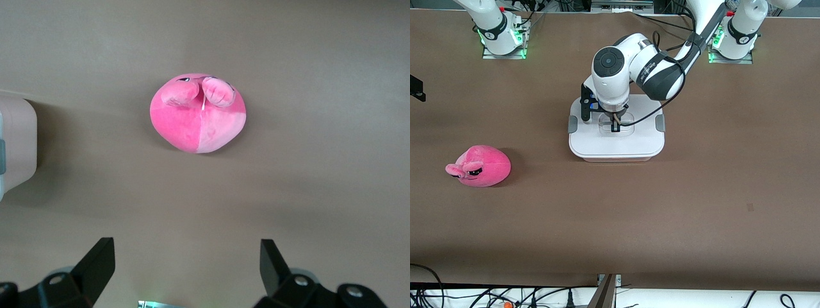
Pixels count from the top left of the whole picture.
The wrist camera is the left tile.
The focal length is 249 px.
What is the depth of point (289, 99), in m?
0.555
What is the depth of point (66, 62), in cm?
54.3
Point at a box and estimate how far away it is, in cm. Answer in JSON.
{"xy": [16, 147], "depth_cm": 48.5}
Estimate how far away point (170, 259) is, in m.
0.640
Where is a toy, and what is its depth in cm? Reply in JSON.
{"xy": [199, 115], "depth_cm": 41.5}
